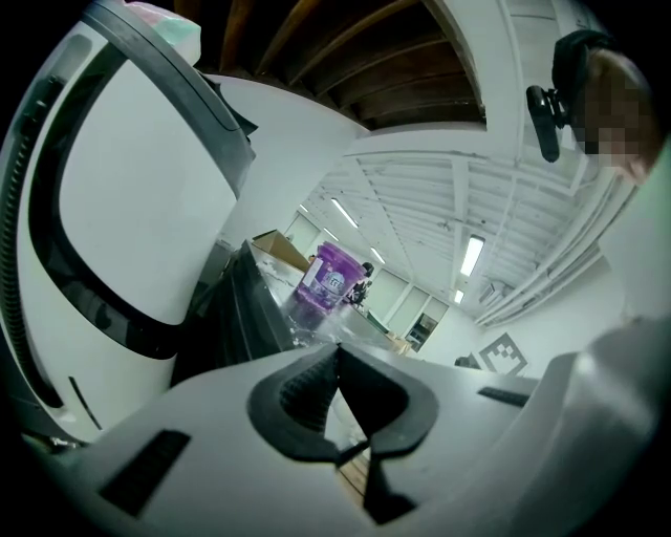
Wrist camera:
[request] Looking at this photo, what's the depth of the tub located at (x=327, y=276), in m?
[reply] 0.418
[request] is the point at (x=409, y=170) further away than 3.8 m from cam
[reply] no
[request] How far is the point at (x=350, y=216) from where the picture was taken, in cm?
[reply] 419.3
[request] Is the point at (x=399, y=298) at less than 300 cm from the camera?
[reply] no
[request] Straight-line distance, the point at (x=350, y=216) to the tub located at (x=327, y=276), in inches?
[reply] 159.4
